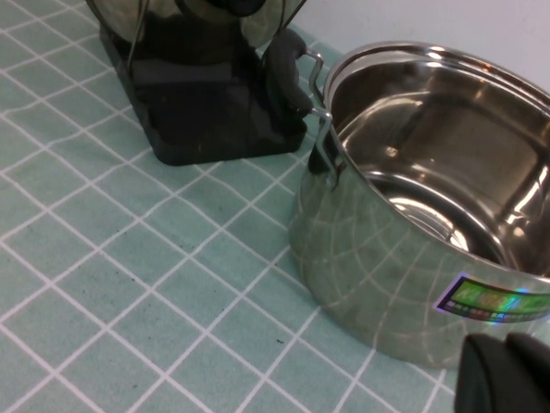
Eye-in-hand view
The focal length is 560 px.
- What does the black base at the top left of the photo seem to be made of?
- It seems to be made of black plastic.
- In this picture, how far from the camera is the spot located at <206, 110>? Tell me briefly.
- Around 51.0 centimetres.
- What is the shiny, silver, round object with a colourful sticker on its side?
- It is a cooking pot.
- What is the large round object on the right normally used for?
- It is normally used for cooking food, such as soups or stews.
